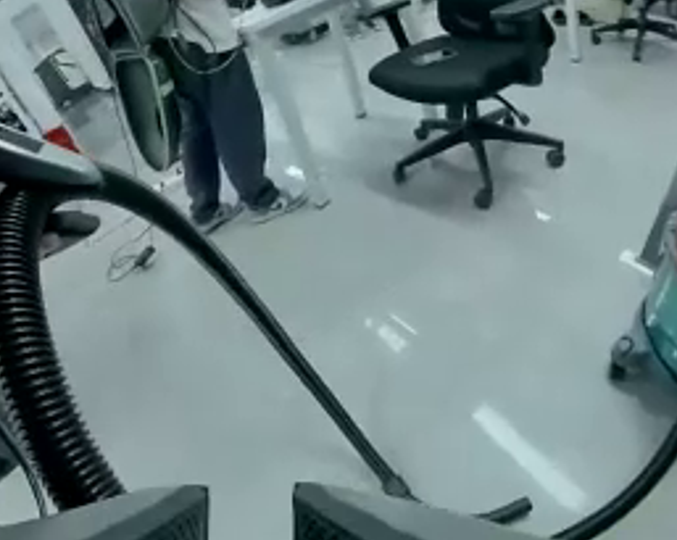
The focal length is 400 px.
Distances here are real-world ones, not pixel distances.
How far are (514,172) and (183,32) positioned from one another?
1.324 metres

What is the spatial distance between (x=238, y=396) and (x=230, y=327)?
288 millimetres

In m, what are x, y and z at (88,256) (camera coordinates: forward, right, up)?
(2.045, -1.455, 0.094)

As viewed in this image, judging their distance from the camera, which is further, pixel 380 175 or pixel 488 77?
pixel 380 175

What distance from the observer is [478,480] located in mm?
801

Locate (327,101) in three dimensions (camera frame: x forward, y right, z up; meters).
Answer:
(2.657, -0.045, 1.152)

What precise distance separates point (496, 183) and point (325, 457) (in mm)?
1188

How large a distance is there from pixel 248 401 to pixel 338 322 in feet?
1.189

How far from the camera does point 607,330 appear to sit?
3.222 feet

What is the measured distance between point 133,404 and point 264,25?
136.6cm

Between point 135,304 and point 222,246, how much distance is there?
0.465 metres

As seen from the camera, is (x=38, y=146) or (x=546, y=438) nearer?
(x=38, y=146)

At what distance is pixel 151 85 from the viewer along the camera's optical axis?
1.251 meters

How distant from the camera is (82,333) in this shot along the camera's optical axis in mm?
1527

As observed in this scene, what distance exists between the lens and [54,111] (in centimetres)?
329.1

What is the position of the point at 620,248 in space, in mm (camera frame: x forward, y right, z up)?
(1158, 870, 72)

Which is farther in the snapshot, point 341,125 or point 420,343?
point 341,125

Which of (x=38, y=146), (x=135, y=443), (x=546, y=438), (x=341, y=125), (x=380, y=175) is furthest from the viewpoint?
(x=341, y=125)

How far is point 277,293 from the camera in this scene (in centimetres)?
139.1

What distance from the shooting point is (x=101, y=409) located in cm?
117.6

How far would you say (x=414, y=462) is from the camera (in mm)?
864

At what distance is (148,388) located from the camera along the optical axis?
1.206 metres

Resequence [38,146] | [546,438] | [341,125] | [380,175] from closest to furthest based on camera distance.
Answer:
[38,146]
[546,438]
[380,175]
[341,125]
